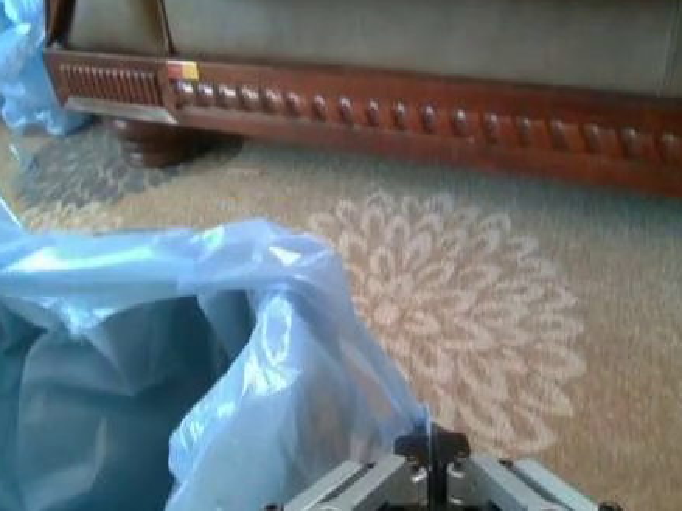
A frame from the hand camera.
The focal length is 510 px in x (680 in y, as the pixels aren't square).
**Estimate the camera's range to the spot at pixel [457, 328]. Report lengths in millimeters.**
Estimated at 569 millimeters.

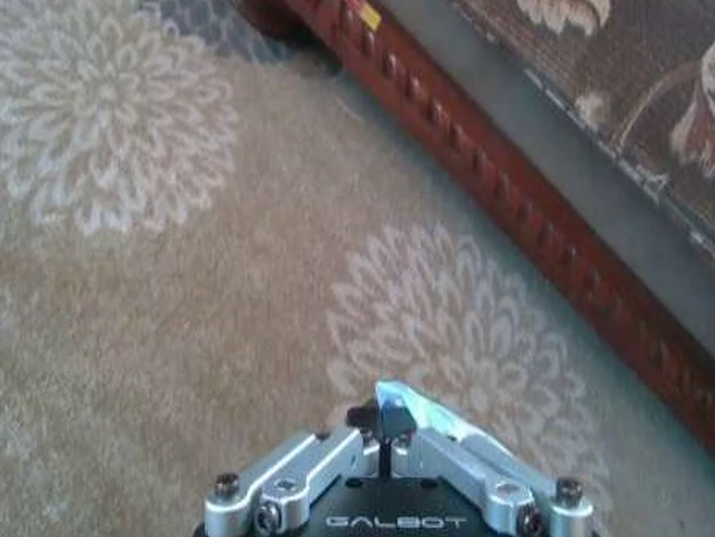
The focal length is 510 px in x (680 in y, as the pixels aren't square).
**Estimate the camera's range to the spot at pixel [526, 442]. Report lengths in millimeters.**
Estimated at 686 millimeters.

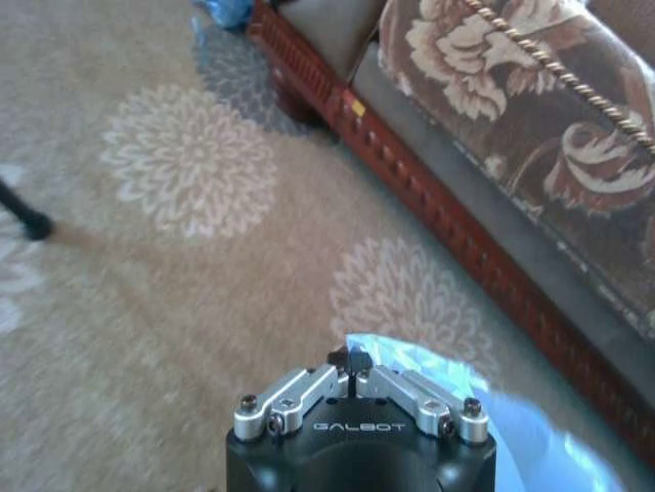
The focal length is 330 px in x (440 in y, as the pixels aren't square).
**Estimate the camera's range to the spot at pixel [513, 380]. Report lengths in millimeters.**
Estimated at 783 millimeters.

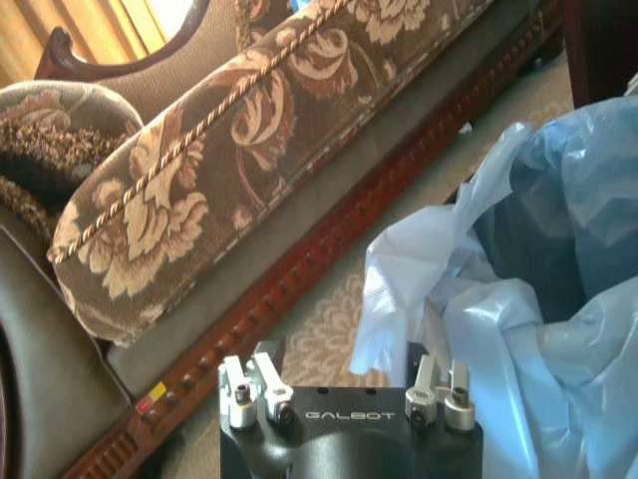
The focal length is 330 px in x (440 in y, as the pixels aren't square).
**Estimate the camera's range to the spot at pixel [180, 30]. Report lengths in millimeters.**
Estimated at 1436 millimeters.

